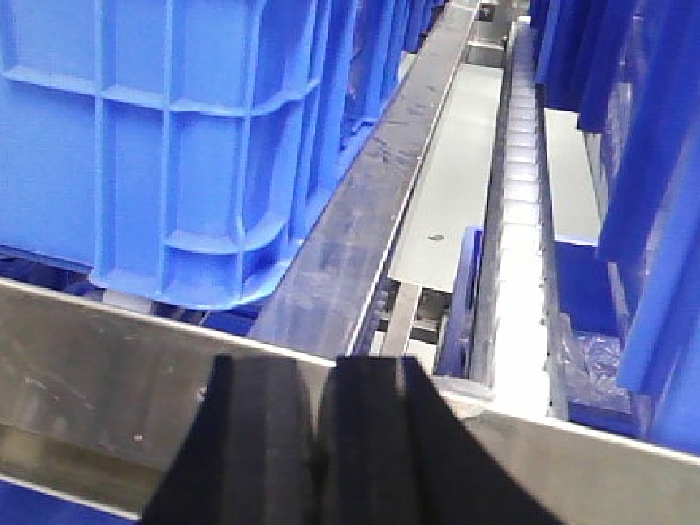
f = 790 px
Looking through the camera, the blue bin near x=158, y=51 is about 257 mm away.
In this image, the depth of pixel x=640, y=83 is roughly 378 mm.
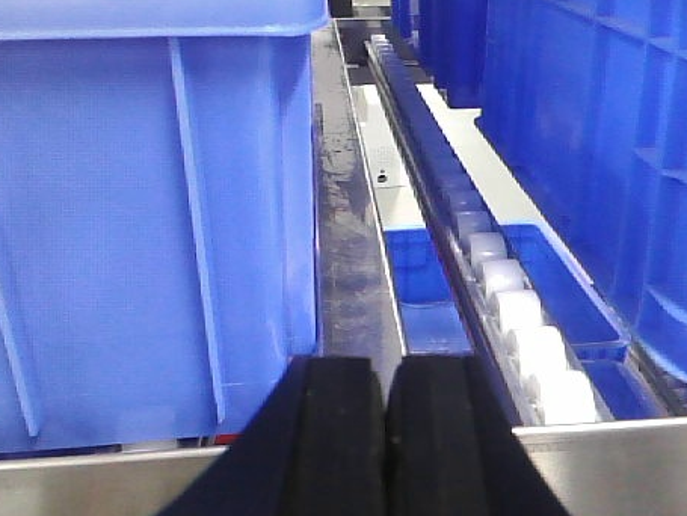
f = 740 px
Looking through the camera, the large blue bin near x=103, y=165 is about 239 mm away.
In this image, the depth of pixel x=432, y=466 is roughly 87 mm.
